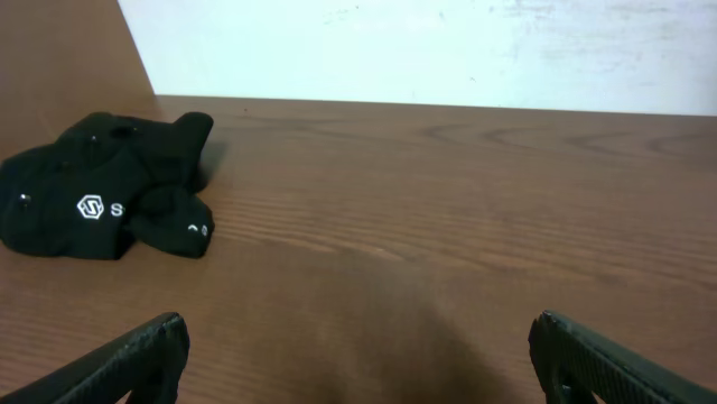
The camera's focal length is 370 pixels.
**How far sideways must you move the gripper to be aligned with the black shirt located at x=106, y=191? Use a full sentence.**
The lateral move that lines the hand up with the black shirt is 0.242m to the left.

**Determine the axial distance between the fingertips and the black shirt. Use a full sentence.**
Measured along the approach axis, the fingertips are short of the black shirt by 0.241m.

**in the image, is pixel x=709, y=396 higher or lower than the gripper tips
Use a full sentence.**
Pixel x=709, y=396 is lower in the image.

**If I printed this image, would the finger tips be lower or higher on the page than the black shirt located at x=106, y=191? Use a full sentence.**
The finger tips are lower in the image.

